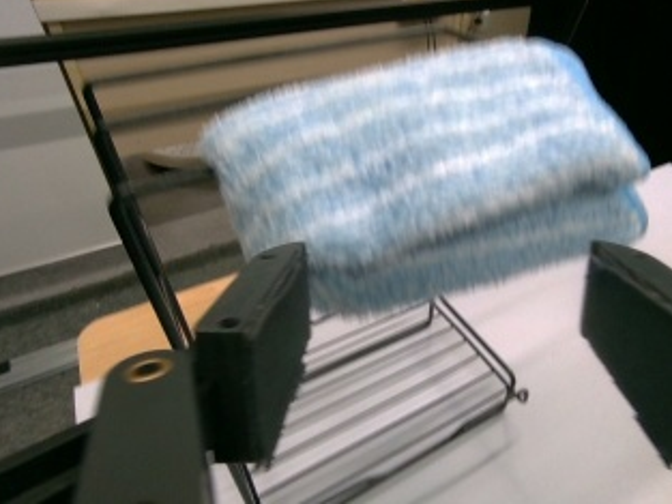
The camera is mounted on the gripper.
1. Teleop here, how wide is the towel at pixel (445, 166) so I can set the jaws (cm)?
about 8.0 centimeters
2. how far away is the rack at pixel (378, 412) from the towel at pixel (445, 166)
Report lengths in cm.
about 28.2 centimeters
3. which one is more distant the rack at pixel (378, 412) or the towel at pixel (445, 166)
the rack
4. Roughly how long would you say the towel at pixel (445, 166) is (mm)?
about 130 millimeters
